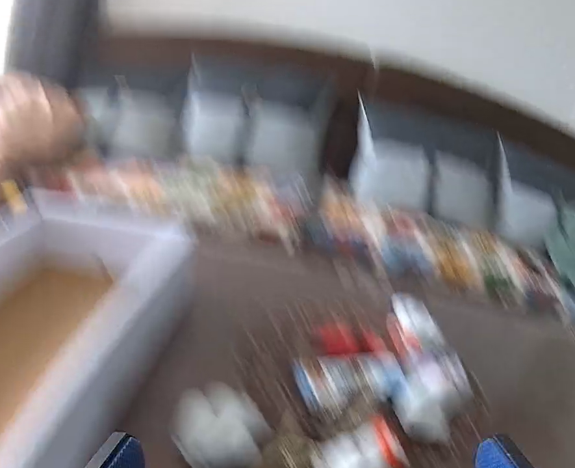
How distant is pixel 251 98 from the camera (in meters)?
1.502

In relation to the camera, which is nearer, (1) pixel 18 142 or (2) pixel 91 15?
(1) pixel 18 142

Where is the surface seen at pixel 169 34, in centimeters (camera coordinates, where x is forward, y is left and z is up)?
(160.6, 52.7, 92.8)

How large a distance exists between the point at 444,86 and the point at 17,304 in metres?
1.643

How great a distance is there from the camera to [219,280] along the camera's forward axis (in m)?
0.666

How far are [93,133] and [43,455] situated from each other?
1483mm

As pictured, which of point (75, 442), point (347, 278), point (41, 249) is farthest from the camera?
point (347, 278)

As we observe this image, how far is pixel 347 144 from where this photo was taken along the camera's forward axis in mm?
1630

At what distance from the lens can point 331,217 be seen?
1232 mm

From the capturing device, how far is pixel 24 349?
0.426m

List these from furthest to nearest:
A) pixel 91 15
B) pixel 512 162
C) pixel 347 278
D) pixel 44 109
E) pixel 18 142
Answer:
pixel 91 15, pixel 512 162, pixel 44 109, pixel 18 142, pixel 347 278

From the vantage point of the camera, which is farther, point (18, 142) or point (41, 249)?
point (18, 142)

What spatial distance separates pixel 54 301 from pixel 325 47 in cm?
145.4

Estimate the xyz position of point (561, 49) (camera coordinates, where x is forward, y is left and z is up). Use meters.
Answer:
(1.430, -1.244, 0.966)

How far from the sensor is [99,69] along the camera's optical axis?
164.4 cm

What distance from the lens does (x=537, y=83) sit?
4.926 feet

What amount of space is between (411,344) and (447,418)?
0.425ft

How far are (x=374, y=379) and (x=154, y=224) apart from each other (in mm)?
396

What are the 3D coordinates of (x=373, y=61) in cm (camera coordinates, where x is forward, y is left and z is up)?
(155.3, -34.5, 74.0)

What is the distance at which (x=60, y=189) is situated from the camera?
111.6 cm

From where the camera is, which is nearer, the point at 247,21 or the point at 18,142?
the point at 18,142

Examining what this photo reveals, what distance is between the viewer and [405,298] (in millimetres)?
736

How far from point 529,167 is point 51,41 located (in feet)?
7.202
